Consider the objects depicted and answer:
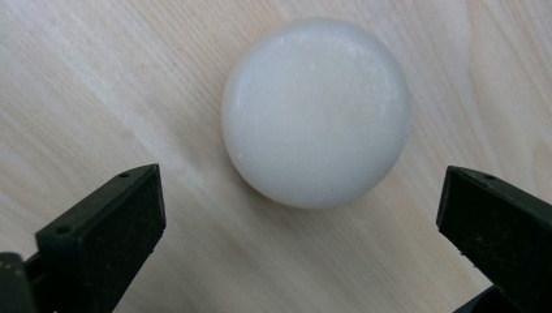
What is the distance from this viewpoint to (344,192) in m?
0.097

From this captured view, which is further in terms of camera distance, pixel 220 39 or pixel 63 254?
pixel 220 39

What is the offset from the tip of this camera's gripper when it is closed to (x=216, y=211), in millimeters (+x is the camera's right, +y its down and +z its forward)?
(-36, 20, 21)

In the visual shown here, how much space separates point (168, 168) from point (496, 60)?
0.512 ft

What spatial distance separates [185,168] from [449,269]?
5.88 inches

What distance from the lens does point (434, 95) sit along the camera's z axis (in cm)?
12.9

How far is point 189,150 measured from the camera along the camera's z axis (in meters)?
0.126

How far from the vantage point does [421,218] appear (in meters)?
0.145

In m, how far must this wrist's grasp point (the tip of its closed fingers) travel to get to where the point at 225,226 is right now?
0.048

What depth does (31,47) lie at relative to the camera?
0.364 feet

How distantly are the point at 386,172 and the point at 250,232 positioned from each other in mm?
71

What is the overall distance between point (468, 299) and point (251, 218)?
13.3cm

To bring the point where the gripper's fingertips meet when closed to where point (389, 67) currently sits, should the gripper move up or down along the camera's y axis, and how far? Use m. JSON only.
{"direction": "up", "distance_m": 0.036}

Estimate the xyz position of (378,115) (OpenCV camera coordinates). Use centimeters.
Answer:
(3.4, -1.4, 9.4)

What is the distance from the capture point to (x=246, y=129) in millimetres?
92

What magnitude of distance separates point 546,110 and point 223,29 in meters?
0.155

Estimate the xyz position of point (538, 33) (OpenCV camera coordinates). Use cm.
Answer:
(11.7, -5.5, 12.6)

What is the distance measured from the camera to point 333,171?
9.5cm

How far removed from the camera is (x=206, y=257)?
0.455ft

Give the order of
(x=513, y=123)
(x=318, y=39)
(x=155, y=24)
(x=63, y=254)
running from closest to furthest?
1. (x=63, y=254)
2. (x=318, y=39)
3. (x=155, y=24)
4. (x=513, y=123)

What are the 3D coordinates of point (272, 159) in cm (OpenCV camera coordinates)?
(-0.1, 0.1, 9.4)

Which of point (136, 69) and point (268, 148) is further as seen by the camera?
point (136, 69)

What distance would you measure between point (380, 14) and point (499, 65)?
6.1cm

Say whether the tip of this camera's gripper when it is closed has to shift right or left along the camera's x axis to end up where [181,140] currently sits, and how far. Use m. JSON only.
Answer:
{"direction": "left", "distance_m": 0.050}

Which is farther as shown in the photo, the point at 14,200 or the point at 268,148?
the point at 14,200

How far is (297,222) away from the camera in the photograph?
5.46 inches

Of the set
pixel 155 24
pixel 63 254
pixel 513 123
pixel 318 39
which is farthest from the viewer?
pixel 513 123
